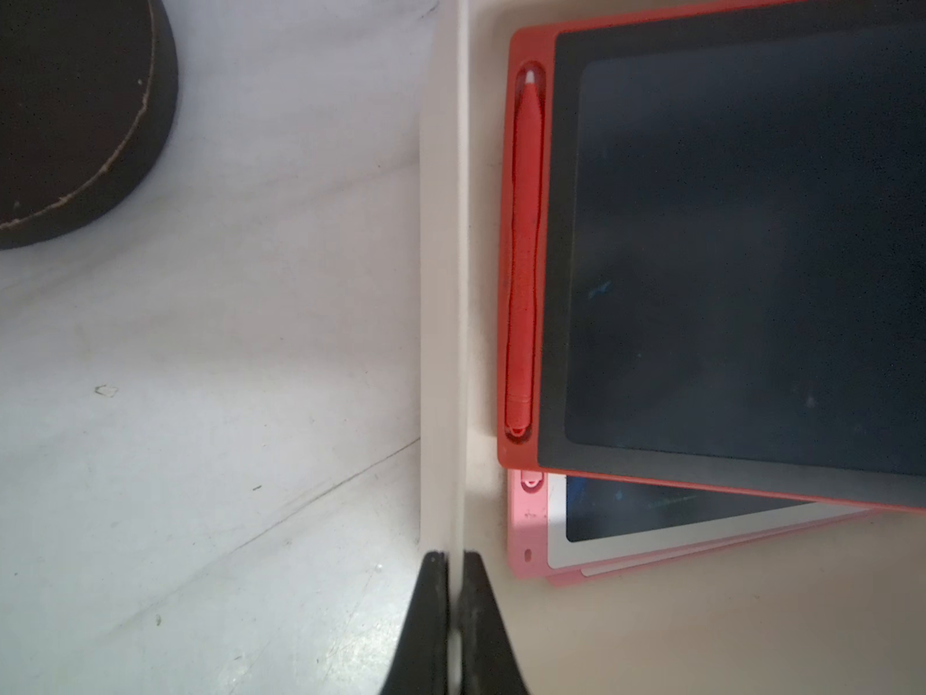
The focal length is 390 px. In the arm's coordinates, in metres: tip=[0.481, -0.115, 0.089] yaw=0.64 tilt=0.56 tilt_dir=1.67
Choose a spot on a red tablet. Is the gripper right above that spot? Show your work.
Red tablet: pixel (742, 271)
Spot straight below the gripper: (394, 480)
Error right in the picture ≈ 0.090 m
Error up in the picture ≈ 0.071 m
Picture right, in the arm's axes = (cos(yaw), sin(yaw)) = (cos(0.64), sin(0.64)) = (0.802, 0.597)
Picture up, in the arm's axes = (-sin(yaw), cos(yaw)) = (-0.597, 0.802)
Move = error right × picture right + error up × picture up = 0.090 × (0.802, 0.597) + 0.071 × (-0.597, 0.802) = (0.030, 0.111) m
New position = tip + move = (0.481, -0.115) + (0.030, 0.111) = (0.511, -0.004) m
Distance to move = √(0.030² + 0.111²) = 0.115 m
Lined up (within 0.02 m)? 0.115 ≥ 0.02, so no
